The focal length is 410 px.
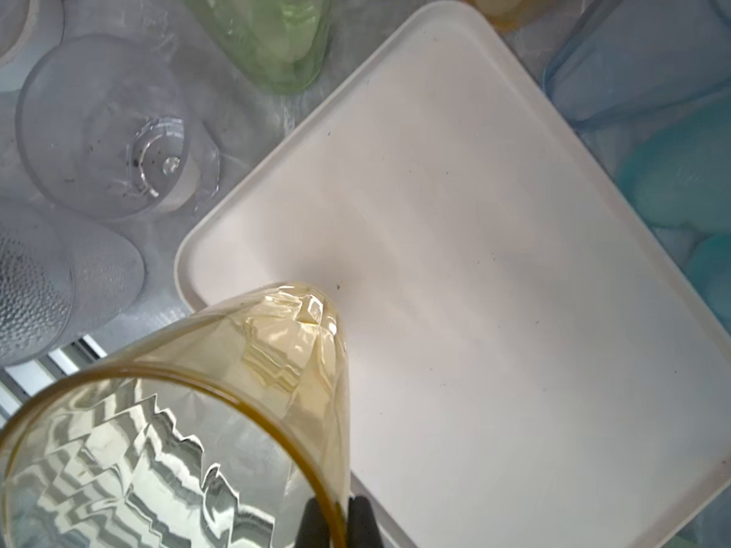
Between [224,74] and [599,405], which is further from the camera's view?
[599,405]

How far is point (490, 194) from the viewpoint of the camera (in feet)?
0.97

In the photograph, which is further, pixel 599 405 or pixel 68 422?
pixel 599 405

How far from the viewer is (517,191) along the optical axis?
0.978 feet

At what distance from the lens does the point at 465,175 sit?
295 mm

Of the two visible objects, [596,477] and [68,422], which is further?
[596,477]

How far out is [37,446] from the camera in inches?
3.64

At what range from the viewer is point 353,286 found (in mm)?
293

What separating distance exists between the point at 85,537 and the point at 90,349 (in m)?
0.22

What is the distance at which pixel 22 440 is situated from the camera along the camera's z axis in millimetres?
86

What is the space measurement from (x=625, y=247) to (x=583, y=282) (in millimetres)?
38

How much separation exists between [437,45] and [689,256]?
232 millimetres

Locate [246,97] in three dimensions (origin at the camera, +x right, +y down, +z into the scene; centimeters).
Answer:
(-8.3, -11.5, 28.5)

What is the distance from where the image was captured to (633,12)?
7.62 inches

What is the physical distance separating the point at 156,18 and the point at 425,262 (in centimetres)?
24.3

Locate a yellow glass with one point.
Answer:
(167, 468)

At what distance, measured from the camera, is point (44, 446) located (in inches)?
3.71

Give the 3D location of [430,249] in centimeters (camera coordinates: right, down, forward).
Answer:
(4.5, -1.6, 29.6)
